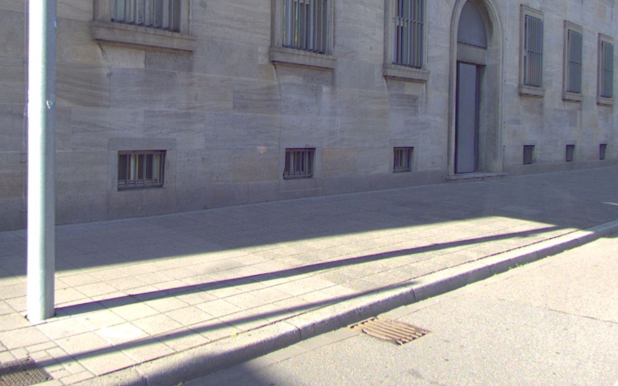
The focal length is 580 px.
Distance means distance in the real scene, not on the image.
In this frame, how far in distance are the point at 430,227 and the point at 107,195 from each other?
4.41m

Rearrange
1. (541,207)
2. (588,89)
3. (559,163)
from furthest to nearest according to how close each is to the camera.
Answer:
(588,89) → (559,163) → (541,207)

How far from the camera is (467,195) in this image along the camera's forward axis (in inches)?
470

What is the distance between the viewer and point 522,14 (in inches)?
673

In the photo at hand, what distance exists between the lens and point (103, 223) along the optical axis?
721 cm

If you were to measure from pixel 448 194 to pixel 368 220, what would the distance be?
3691 millimetres

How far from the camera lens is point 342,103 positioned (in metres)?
11.2

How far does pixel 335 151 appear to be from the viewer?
36.6 ft

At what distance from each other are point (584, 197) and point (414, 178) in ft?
10.7

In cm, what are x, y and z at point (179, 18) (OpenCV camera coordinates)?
(-187, -243, 813)

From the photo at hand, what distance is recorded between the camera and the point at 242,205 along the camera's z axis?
9.11m

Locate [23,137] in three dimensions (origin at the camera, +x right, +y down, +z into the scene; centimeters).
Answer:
(-342, -62, 653)

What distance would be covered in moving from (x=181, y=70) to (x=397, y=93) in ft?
18.7

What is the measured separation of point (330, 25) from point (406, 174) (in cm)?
382

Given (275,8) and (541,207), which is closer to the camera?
(275,8)

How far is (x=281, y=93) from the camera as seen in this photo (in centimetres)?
991

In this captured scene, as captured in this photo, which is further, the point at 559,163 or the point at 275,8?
the point at 559,163

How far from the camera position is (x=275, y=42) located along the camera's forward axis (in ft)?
31.5

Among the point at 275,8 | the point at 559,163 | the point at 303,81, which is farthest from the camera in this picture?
the point at 559,163

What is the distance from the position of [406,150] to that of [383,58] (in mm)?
2209

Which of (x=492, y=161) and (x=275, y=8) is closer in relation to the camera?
(x=275, y=8)

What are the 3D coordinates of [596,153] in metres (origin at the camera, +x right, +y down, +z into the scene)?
(9.80, -1.40, 22.19)

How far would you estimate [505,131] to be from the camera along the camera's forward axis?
16.5 m
